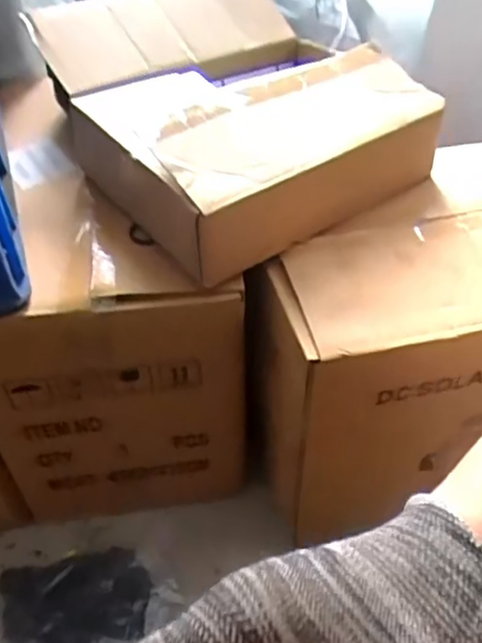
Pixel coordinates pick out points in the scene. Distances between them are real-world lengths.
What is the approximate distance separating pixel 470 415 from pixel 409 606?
1.547ft

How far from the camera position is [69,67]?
65.7 cm

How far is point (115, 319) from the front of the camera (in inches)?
22.18

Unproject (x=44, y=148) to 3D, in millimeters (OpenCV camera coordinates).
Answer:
(-214, -189, 720)

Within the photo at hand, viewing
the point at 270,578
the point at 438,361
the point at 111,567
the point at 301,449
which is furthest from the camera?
the point at 111,567

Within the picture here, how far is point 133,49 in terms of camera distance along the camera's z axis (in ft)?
2.249

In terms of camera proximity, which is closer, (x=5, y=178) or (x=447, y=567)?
(x=447, y=567)

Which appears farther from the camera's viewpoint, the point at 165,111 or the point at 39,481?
the point at 39,481

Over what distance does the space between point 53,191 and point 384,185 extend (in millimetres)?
330

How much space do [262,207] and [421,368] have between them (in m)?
0.196

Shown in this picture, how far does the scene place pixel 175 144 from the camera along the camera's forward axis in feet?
1.720

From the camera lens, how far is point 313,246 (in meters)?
0.598

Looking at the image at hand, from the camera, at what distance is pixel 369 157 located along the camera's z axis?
1.935 feet

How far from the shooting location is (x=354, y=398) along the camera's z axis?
1.867 ft

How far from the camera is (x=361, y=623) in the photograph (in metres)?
0.190

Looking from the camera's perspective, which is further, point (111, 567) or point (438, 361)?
point (111, 567)

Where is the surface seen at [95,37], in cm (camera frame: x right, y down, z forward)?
(-14.7, -28.6, 66.6)

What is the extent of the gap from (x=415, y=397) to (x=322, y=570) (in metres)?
0.408

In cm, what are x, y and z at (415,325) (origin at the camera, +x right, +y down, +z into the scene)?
(14.6, 0.3, 53.9)

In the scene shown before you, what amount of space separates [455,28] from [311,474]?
2.049 ft

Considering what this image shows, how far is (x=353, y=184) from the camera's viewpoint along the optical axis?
59.7cm

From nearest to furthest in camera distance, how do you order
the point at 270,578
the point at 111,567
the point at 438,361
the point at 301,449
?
the point at 270,578
the point at 438,361
the point at 301,449
the point at 111,567
